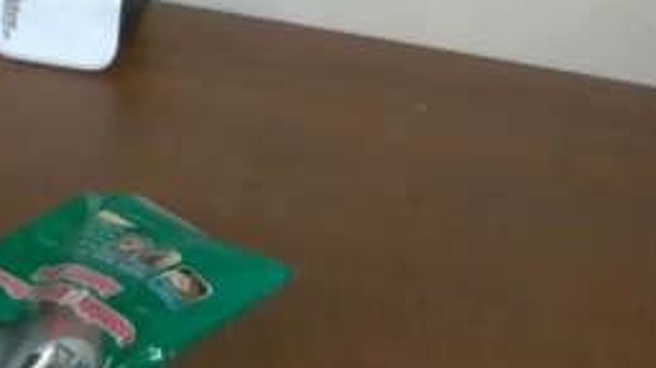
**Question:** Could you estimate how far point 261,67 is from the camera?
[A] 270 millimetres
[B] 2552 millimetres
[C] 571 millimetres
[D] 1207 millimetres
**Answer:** C

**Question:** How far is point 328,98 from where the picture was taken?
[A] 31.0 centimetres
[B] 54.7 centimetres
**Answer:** B

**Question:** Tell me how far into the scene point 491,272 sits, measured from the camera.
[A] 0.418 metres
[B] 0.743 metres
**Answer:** A

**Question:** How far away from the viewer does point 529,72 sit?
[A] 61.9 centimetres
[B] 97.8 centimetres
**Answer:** A

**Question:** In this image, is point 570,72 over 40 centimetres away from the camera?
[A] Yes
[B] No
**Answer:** A

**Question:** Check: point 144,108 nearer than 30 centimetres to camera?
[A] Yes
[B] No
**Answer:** B

